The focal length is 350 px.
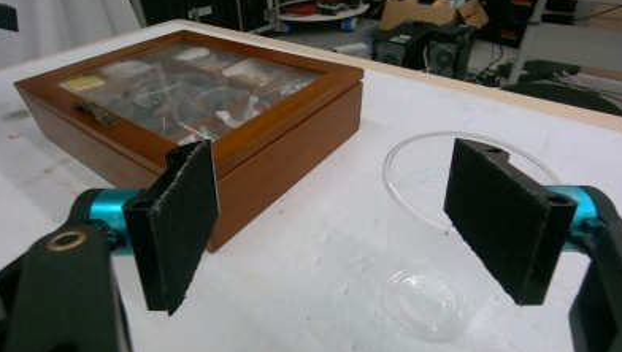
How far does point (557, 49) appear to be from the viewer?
1.47m

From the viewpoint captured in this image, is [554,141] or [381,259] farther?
[554,141]

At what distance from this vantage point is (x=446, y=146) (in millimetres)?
171

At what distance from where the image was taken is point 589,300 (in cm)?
6.8

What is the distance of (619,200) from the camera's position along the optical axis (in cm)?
26.2

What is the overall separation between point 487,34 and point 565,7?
0.45m

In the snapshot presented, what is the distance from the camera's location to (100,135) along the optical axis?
0.24 meters

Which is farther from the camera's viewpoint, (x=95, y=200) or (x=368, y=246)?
(x=368, y=246)

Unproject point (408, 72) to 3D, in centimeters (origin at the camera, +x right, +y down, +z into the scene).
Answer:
(14.2, -15.1, 50.6)

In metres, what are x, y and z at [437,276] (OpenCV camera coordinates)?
(0.076, 0.060, 0.207)

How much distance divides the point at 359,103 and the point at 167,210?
0.27 metres

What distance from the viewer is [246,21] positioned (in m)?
2.31

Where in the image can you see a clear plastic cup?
(435, 246)

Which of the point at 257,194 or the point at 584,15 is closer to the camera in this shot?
the point at 257,194

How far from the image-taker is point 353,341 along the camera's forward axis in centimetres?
18.2

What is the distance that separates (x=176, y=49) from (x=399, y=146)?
331 mm

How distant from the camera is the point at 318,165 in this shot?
0.998ft

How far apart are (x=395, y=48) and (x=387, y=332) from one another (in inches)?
60.23
